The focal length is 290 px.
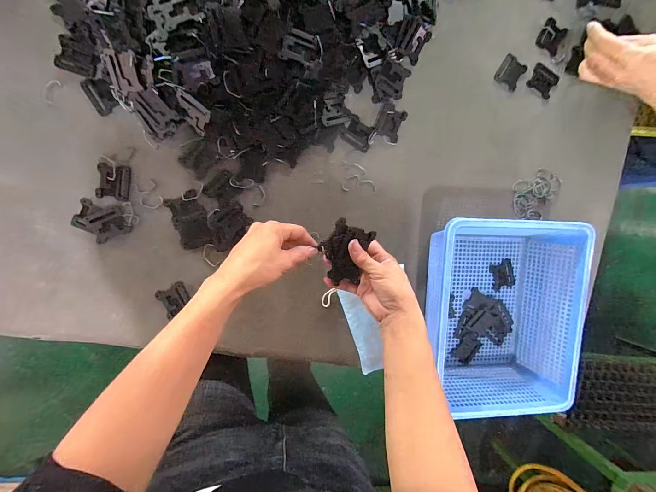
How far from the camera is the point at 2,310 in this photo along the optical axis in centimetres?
45.5

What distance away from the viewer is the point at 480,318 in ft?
1.76

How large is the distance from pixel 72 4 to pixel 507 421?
1.85m

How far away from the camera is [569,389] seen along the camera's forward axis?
0.47 metres

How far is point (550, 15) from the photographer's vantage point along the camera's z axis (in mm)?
502

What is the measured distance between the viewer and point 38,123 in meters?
0.41

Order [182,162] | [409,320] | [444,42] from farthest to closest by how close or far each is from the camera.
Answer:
[444,42] > [182,162] > [409,320]

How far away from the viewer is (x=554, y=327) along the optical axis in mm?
492

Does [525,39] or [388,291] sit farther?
[525,39]

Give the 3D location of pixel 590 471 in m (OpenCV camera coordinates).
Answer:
(0.867, 0.745, 0.960)

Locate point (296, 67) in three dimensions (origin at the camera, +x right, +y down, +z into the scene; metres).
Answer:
(-0.044, -0.252, 0.409)

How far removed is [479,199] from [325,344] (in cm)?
37.4

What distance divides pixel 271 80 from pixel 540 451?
1.59 metres

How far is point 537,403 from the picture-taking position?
478 mm

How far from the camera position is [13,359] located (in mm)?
1191

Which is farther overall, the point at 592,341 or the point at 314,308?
the point at 592,341

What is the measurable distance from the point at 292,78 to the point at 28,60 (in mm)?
368

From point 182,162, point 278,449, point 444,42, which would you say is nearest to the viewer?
point 278,449

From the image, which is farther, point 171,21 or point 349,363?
point 349,363

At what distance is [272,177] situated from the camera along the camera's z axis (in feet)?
1.51

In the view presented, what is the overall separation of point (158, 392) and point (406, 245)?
0.41m

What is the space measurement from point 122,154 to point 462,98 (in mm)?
550

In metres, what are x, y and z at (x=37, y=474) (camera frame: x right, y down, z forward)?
(-0.199, 0.157, 0.199)
